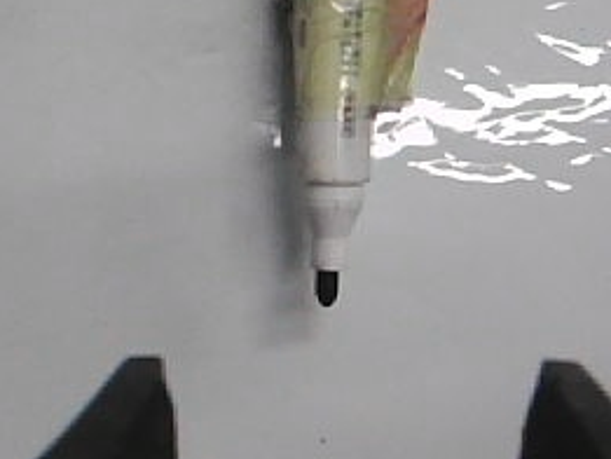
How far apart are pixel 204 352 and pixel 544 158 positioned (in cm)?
8.5

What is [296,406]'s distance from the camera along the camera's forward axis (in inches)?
10.09

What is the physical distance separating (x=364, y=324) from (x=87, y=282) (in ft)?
0.20

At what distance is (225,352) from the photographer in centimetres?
25.3

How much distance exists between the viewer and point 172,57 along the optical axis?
243mm

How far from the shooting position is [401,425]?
0.26 meters

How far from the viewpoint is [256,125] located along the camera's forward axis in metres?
0.25

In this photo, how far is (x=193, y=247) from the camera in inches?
9.80

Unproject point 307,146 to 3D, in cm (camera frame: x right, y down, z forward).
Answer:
(0.0, -1.6, 22.5)

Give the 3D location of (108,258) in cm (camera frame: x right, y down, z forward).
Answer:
(-4.1, 0.6, 24.8)

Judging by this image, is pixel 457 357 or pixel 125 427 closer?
pixel 125 427

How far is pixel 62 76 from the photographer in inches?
9.50

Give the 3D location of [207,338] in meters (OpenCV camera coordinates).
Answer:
(-0.021, 0.023, 0.252)

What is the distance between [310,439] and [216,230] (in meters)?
0.05

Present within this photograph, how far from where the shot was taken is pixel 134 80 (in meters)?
0.24

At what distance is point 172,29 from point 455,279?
8.2 centimetres

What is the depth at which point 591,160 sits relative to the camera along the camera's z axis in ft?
0.84

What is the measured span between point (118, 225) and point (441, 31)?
8.1 centimetres

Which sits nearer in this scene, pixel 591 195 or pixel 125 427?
pixel 125 427

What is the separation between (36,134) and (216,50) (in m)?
0.04
